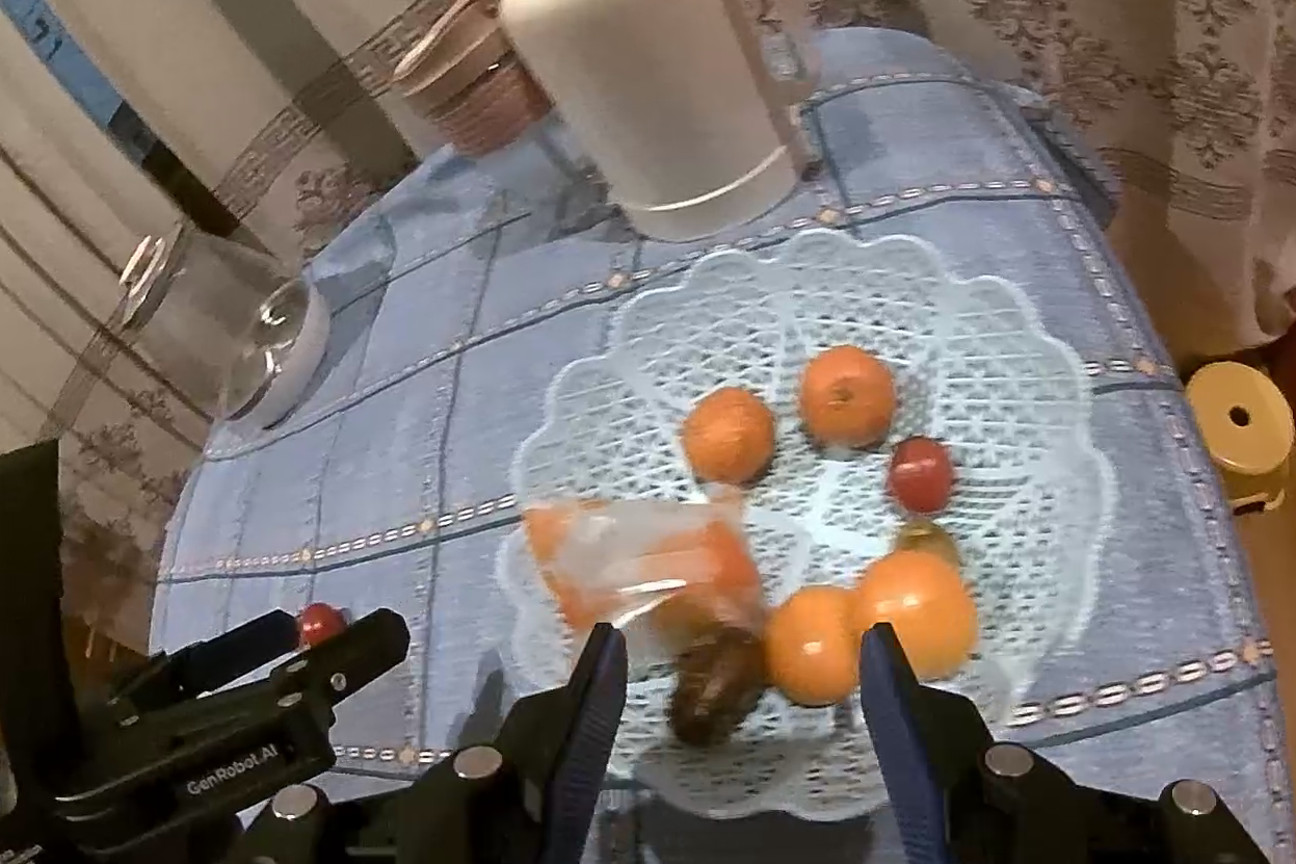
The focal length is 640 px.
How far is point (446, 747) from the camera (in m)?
0.27
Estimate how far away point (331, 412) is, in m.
0.43
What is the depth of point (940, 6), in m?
0.41
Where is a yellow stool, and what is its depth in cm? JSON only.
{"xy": [1243, 416], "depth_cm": 72.8}
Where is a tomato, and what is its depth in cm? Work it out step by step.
Pixel: (920, 472)
Opposite edges: (912, 512), (930, 437)
Apparent span = sqrt((930 - 912)^2 + (512 - 437)^2) = 77 px
Physical span ≈ 2.8 cm
Depth = focal length * physical span / apparent span = 640 * 2.8 / 77 = 23.3 cm
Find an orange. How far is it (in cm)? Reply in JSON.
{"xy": [908, 590], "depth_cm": 18.1}
